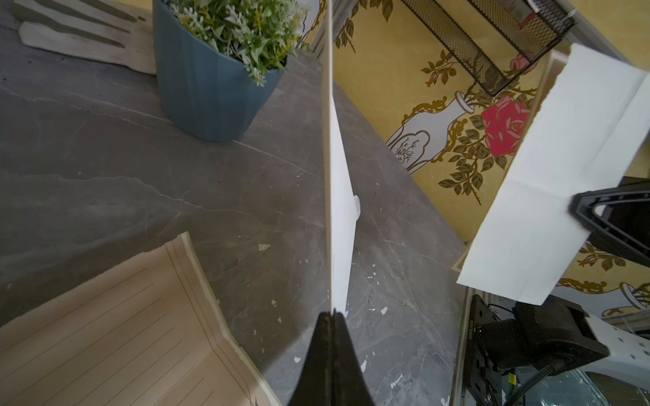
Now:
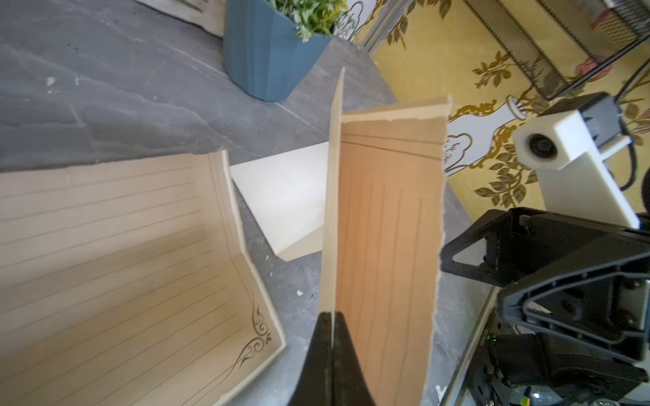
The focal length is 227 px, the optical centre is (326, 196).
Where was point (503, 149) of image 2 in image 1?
[458, 142]
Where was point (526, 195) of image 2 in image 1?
[483, 181]
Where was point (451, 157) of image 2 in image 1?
[413, 154]
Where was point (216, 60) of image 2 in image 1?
[152, 103]
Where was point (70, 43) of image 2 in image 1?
out of view
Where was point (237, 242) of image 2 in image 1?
[218, 328]
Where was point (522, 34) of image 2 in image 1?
[461, 33]
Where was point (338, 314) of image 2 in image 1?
on the gripper
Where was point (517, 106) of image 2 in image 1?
[465, 100]
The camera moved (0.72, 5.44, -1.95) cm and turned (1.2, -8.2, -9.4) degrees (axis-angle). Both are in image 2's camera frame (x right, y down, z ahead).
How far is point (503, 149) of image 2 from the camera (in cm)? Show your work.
Same point in image 1: (458, 142)
Lens distortion: small
With the camera's turn undone = (458, 142) rotated by (-1.2, 8.2, 9.4) degrees = (513, 169)
Parallax in y = 169 - 149 = 20 px
Pixels from centre = 169 - 196 = -27 px
Depth = (focal length × move down - pixels from centre × move ahead) / parallax = (227 × 5.44 - (-27) × (-1.95)) / 20 = (1234.88 - 52.65) / 20 = 1182.23 / 20 = 59.1 cm
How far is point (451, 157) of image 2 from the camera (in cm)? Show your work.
Same point in image 1: (413, 154)
Lens distortion: small
With the camera's turn undone = (413, 154) rotated by (-1.2, 8.2, 9.4) degrees = (458, 175)
Parallax in y = 175 - 157 = 18 px
Pixels from centre = 175 - 196 = -21 px
Depth = (focal length × move down - pixels from centre × move ahead) / parallax = (227 × 5.44 - (-21) × (-1.95)) / 18 = (1234.88 - 40.95) / 18 = 1193.93 / 18 = 66.3 cm
